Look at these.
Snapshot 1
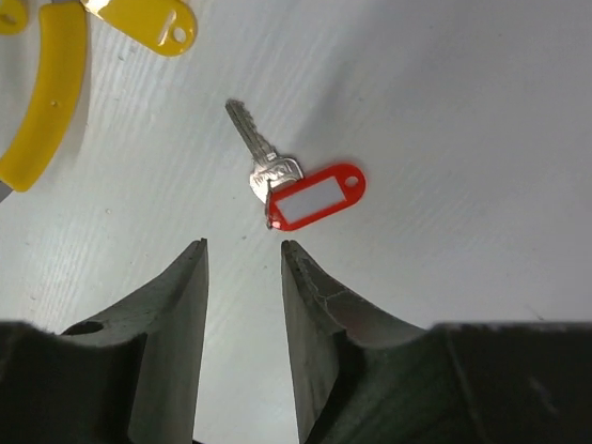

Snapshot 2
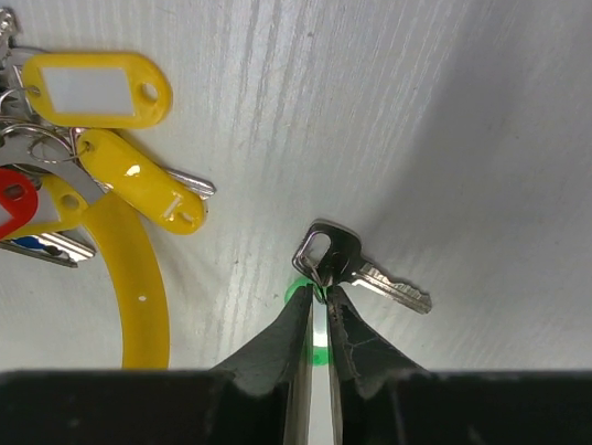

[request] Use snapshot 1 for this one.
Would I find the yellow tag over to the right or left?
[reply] left
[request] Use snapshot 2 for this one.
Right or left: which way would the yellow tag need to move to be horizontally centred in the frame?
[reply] right
